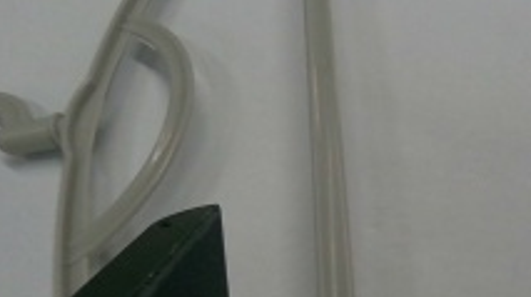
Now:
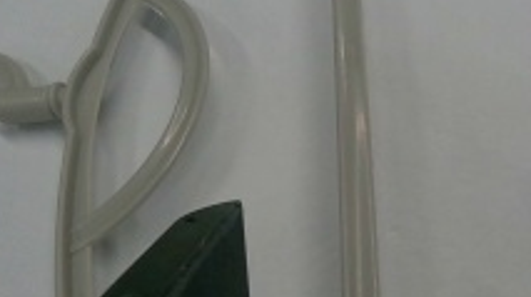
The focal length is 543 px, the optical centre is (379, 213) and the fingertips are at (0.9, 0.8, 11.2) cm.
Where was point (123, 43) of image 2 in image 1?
[117, 75]
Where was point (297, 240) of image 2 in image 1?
[281, 240]
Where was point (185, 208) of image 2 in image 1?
[163, 214]
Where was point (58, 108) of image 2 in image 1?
[57, 136]
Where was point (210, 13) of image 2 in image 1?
[196, 42]
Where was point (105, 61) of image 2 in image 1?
[100, 91]
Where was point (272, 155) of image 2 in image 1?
[256, 164]
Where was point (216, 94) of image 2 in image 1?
[204, 113]
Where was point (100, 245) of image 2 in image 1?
[97, 256]
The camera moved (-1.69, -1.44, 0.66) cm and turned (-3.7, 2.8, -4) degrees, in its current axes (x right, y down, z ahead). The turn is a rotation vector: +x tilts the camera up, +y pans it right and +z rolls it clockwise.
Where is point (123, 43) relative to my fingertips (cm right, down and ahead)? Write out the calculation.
In image 1: (117, 75)
Lens distortion: small
Without the rotation = (117, 75) rotated by (3.7, -2.8, 4) degrees = (90, 13)
Parallax in x = 90 − 123 = -33 px
Pixels from centre = 90 − 379 = -289 px
Depth = (focal length × move right − pixels from centre × move ahead) / parallax = (543 × (-1.69) − (-289) × 0.66) / (-33) = (-917.67 − (-190.74)) / (-33) = -726.93 / (-33) = 22.0 cm
Right of the camera = (x − centre x) × depth / focal length = (123 − 379) × 22.0 / 543 = -10.4 cm
Down from the camera = (y − centre y) × depth / focal length = (43 − 213) × 22.0 / 543 = -6.9 cm
Offset = (right, down, depth) − fingertips = (-10.4, -6.9, 22.0) − (0.9, 0.8, 11.2) = (-11.3, -7.7, 10.8) cm
Between the fingers? no
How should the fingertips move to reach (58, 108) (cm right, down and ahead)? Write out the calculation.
In image 1: (57, 136)
Lens distortion: small
Without the rotation = (57, 136) rotated by (3.7, -2.8, 4) degrees = (23, 73)
Parallax in x = 23 − 58 = -35 px
Pixels from centre = 23 − 379 = -356 px
Depth = (focal length × move right − pixels from centre × move ahead) / parallax = (543 × (-1.69) − (-356) × 0.66) / (-35) = (-917.67 − (-234.96)) / (-35) = -682.71 / (-35) = 19.5 cm
Right of the camera = (x − centre x) × depth / focal length = (58 − 379) × 19.5 / 543 = -11.5 cm
Down from the camera = (y − centre y) × depth / focal length = (108 − 213) × 19.5 / 543 = -3.8 cm
Offset = (right, down, depth) − fingertips = (-11.5, -3.8, 19.5) − (0.9, 0.8, 11.2) = (-12.4, -4.6, 8.3) cm
Between the fingers? no
